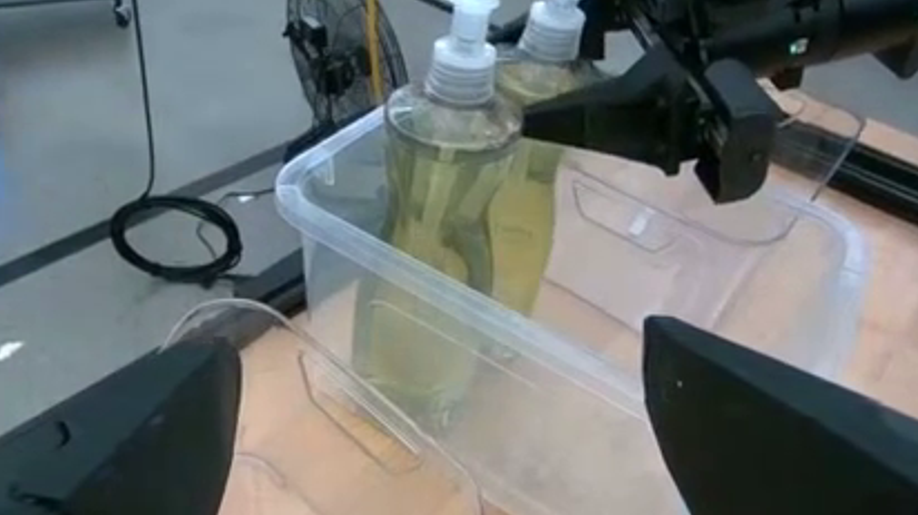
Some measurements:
* **the bottle near (453, 123) from gripper fingertips (cm):** 21.3
